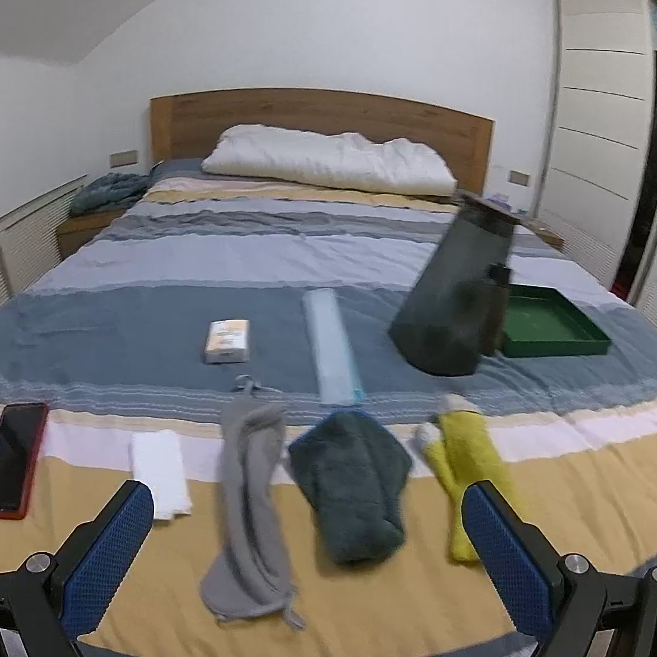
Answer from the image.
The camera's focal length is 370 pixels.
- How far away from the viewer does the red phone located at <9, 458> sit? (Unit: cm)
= 31.8
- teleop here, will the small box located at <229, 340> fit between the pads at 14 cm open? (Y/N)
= Y.
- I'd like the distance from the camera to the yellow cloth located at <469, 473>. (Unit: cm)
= 32.0
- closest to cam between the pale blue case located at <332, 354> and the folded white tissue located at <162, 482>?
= folded white tissue
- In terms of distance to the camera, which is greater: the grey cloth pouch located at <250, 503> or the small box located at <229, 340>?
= small box
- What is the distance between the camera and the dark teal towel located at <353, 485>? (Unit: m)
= 0.298
